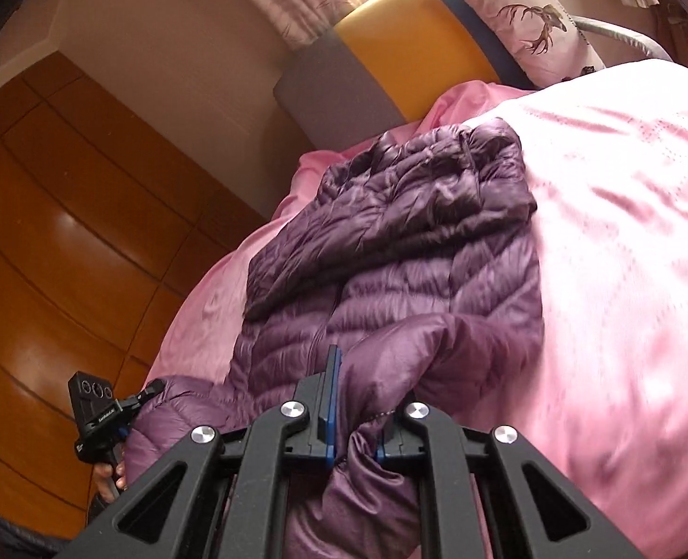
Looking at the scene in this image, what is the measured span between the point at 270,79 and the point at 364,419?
150.2 centimetres

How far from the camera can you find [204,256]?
57.95 inches

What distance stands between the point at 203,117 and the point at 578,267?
1.752 meters

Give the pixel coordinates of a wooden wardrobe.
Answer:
(67, 214)

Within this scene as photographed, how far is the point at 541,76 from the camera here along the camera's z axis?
22.96 inches

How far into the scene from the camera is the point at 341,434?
0.091 metres

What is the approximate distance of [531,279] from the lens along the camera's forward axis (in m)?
0.181

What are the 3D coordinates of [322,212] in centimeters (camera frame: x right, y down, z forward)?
(-3.2, -10.1, 42.5)

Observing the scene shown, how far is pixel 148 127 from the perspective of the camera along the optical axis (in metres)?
1.286

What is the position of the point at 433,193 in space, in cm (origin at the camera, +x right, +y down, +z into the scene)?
(8.8, -8.5, 26.7)

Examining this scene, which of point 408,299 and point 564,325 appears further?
point 408,299

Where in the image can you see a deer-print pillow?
[538,26]

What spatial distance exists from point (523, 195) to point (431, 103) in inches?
34.74

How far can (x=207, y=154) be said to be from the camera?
4.926 feet

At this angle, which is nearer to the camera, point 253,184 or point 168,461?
point 168,461

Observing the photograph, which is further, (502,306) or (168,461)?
(502,306)

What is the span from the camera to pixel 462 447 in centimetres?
6.1

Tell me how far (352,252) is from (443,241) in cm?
10.6

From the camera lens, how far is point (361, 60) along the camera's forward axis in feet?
2.736
